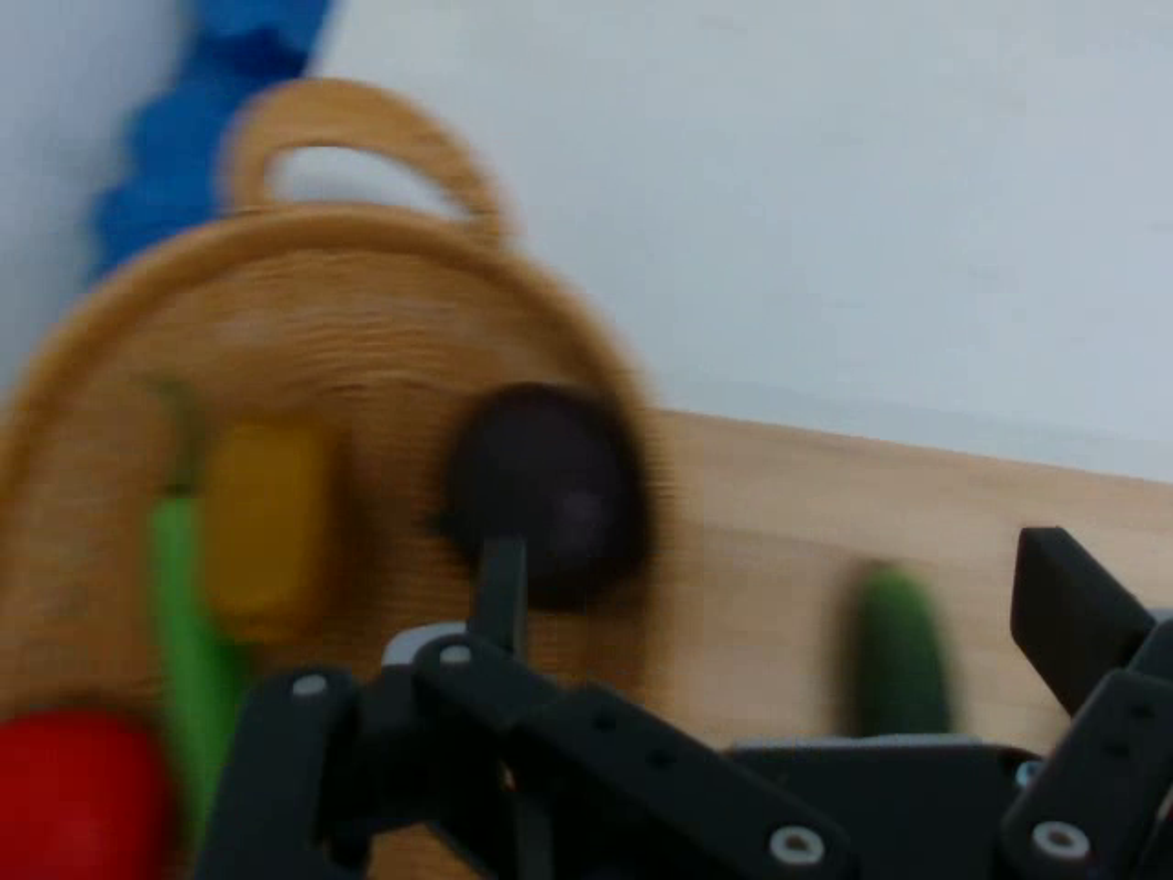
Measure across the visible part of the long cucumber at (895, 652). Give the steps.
Actual size ~ 3.0 cm
Edges: (856, 652), (944, 652)
Size in the image = 944 - 856 = 88 px
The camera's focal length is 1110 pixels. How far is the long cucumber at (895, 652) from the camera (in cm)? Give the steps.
Depth = focal length * actual size / size in the image = 1110 * 3.0 / 88 = 37.8 cm
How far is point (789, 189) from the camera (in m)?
0.49
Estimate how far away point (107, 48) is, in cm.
62.6
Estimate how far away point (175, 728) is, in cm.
42.8
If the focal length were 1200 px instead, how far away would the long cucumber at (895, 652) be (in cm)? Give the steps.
Depth = focal length * actual size / size in the image = 1200 * 3.0 / 88 = 40.9 cm
